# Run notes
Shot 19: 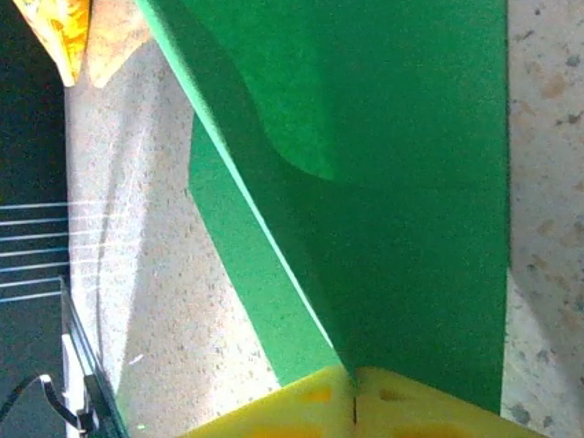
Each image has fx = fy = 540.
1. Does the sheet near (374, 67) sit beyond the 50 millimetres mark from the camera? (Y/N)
Y
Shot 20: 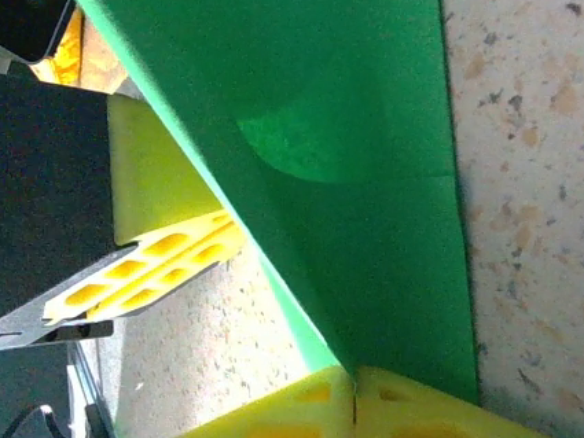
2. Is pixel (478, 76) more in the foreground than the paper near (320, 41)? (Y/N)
Y
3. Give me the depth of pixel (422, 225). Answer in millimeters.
89
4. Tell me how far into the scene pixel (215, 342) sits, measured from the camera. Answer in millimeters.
195
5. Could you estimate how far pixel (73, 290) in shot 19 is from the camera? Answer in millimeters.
591
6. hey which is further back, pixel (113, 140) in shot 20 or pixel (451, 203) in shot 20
pixel (113, 140) in shot 20
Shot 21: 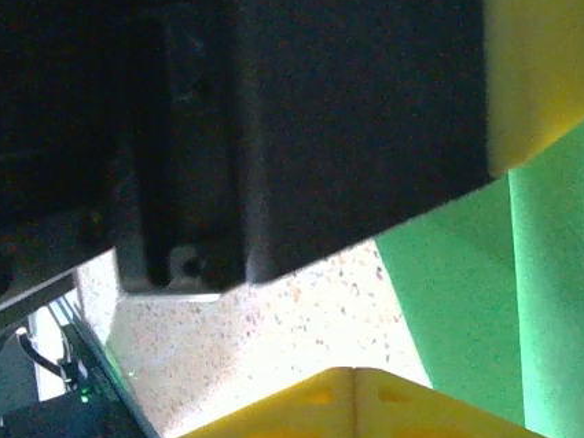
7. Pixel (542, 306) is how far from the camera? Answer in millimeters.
106
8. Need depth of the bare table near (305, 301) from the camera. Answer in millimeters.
182
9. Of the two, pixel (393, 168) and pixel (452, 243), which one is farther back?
pixel (452, 243)
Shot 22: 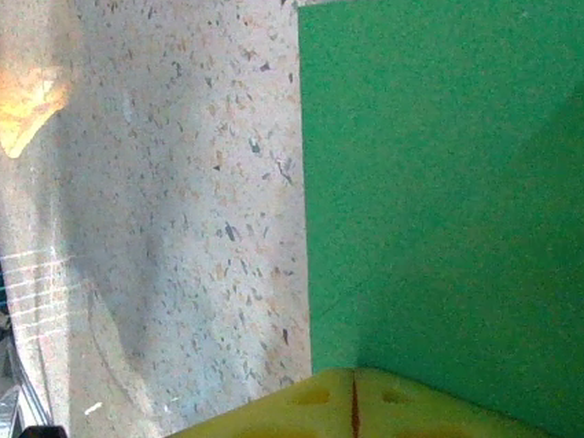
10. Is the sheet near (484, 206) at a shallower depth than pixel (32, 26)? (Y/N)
Y
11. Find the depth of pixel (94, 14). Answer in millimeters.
192
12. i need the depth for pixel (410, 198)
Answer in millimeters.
79
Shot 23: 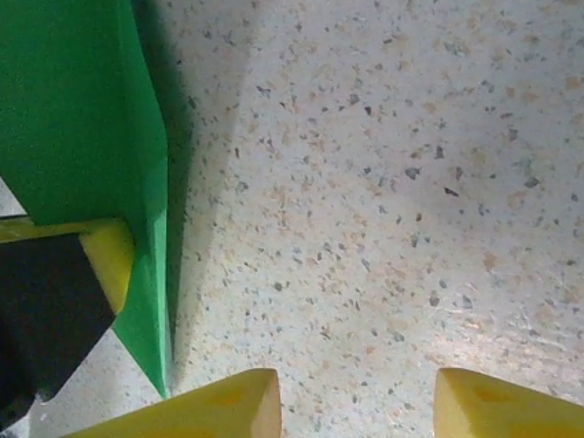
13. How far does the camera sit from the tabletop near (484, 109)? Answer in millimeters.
120
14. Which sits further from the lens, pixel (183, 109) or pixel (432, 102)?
pixel (183, 109)
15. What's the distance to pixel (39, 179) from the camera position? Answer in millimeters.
212
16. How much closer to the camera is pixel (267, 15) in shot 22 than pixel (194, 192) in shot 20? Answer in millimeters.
23
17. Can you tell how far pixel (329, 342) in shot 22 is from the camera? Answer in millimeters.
104
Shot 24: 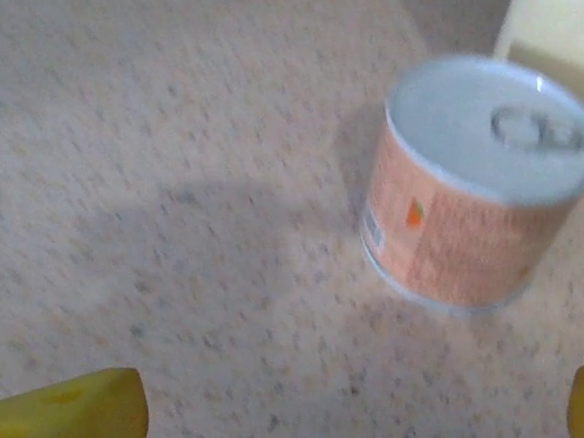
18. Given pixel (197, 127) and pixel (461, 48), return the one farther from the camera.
pixel (461, 48)
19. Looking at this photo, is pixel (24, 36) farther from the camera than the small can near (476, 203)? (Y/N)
Y
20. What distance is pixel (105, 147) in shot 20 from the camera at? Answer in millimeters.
121
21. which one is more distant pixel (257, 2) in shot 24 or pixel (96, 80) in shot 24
pixel (257, 2) in shot 24
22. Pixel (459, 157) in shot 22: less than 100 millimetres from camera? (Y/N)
Y
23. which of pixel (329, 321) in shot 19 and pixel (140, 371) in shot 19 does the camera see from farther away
pixel (140, 371) in shot 19
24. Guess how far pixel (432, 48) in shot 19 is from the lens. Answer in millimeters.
86
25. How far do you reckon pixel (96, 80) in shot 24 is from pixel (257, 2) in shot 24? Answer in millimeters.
121
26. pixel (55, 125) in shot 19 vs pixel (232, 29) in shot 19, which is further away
pixel (55, 125) in shot 19
